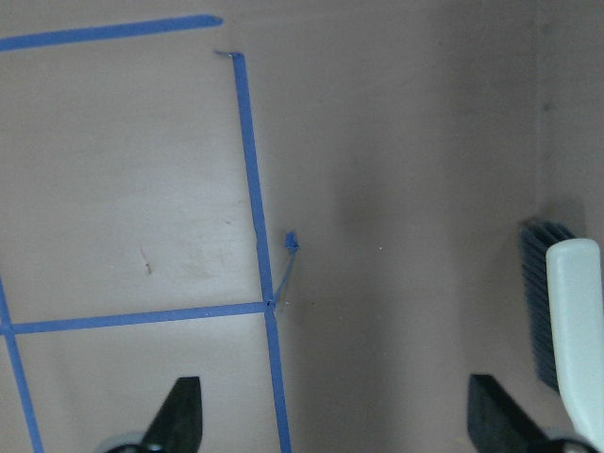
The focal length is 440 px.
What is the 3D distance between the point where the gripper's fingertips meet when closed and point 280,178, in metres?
0.236

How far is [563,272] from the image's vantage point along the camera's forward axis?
32.4cm

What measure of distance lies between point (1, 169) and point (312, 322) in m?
0.299

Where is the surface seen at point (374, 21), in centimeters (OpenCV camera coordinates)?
(5.5, -16.5, 34.8)

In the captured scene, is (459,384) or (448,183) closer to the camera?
(448,183)

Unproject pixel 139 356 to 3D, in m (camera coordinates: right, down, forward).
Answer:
(-0.152, 0.118, 0.402)

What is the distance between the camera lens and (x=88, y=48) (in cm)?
35.4

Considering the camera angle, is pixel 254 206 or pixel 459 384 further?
pixel 459 384

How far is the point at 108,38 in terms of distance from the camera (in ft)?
1.154

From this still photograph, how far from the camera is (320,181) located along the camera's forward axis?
1.220 feet

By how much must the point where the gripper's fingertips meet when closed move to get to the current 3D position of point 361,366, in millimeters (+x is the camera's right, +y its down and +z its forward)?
(40, 70, 242)

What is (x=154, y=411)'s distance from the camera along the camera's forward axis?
1.353 ft

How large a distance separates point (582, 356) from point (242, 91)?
1.114ft

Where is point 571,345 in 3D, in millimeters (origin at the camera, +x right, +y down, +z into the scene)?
(205, 90, 335)

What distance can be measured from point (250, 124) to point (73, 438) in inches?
13.52

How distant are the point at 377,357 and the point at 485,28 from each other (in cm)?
29.2

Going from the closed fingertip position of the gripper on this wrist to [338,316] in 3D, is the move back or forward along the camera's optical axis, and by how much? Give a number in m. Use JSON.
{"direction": "forward", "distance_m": 0.234}

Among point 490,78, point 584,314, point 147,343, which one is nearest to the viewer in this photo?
point 584,314

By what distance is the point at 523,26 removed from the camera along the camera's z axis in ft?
1.140

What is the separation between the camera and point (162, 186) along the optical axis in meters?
0.374

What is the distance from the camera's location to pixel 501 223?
1.236ft

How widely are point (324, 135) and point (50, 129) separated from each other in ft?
0.752

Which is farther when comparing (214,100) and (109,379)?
(109,379)

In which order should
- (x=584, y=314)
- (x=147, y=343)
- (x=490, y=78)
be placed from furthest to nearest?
(x=147, y=343) → (x=490, y=78) → (x=584, y=314)

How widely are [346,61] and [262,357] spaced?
26.7 cm

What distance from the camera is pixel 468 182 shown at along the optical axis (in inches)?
14.59

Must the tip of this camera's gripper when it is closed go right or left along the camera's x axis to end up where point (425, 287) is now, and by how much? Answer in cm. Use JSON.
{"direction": "right", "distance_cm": 9.5}
